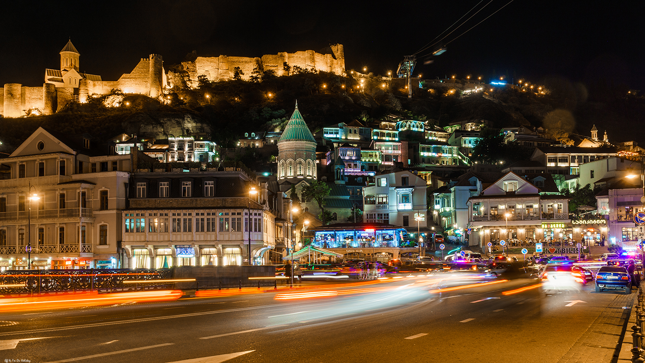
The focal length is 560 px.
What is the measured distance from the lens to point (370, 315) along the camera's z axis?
58.8 feet

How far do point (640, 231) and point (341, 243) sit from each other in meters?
39.8

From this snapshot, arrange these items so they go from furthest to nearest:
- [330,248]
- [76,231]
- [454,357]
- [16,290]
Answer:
[330,248]
[76,231]
[16,290]
[454,357]

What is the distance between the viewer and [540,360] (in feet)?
36.7

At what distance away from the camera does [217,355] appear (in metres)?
11.1

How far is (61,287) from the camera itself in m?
29.6

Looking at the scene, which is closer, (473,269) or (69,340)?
(69,340)

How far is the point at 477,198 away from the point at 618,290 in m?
46.9

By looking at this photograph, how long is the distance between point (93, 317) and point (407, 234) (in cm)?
6052

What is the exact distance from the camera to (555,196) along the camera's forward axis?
241 ft

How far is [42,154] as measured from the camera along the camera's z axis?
46.9 metres

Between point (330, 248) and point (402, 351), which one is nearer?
point (402, 351)

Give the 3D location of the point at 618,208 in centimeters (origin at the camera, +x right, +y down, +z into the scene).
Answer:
(3892, 354, 7338)

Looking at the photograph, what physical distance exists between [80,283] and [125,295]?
5.97 metres

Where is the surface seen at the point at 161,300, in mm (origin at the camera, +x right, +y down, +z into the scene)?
(-7352, 5462, 25516)

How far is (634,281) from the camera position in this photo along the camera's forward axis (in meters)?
29.5

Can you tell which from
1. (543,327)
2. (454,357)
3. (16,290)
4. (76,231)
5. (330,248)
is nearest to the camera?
(454,357)

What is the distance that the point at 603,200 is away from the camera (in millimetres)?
76438

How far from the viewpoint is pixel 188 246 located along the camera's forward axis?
45406 millimetres

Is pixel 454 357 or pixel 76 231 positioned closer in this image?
pixel 454 357

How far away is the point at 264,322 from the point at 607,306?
45.4 feet

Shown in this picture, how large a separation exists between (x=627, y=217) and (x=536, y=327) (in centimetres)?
6592

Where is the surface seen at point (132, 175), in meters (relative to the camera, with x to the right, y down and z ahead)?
(-15.95, -0.52, 46.84)
